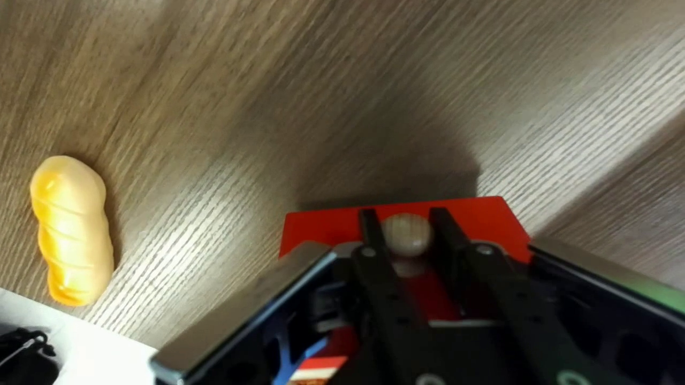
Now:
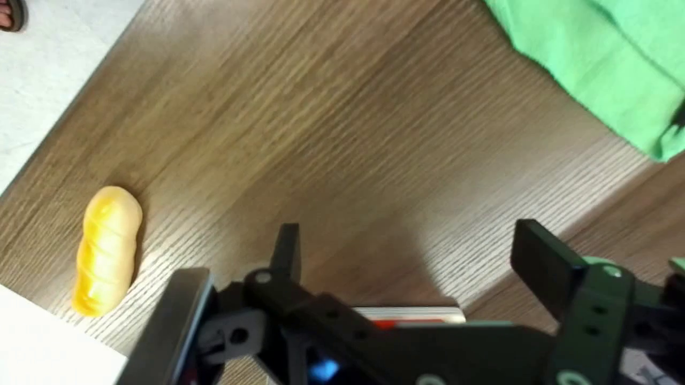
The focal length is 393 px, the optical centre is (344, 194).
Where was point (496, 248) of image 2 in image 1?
[547, 181]
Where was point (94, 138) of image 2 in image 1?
[21, 98]
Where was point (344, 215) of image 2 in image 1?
[348, 160]
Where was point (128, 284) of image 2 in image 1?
[112, 266]
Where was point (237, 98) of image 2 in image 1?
[183, 20]
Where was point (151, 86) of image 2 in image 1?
[69, 18]
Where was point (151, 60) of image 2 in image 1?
out of view
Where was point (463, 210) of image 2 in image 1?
[501, 137]
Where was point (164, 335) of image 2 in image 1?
on the gripper
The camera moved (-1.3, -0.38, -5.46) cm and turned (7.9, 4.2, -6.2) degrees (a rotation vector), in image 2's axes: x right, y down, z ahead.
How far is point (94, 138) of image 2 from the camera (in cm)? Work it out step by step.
Match in image 1: (21, 98)
Lens distortion: small
Without the rotation = (21, 98) rotated by (-7.9, -4.2, 6.2) degrees = (-9, 113)
Shift in x = -9 - 94 = -103 px
Pixels from centre = -9 - 344 = -353 px
Depth = (focal length * move right - pixels from centre * move ahead) / shift = (393 * (-1.3) - (-353) * (-5.46)) / (-103) = (-510.9 - 1927.38) / (-103) = -2438.28 / (-103) = 23.7 cm
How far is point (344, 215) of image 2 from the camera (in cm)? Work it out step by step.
Match in image 1: (348, 160)
Lens distortion: small
Without the rotation = (348, 160) rotated by (-7.9, -4.2, 6.2) degrees = (320, 213)
Shift in x = 320 - 344 = -24 px
Pixels from centre = 320 - 344 = -24 px
Depth = (focal length * move right - pixels from centre * move ahead) / shift = (393 * (-1.3) - (-24) * (-5.46)) / (-24) = (-510.9 - 131.04) / (-24) = -641.94 / (-24) = 26.7 cm
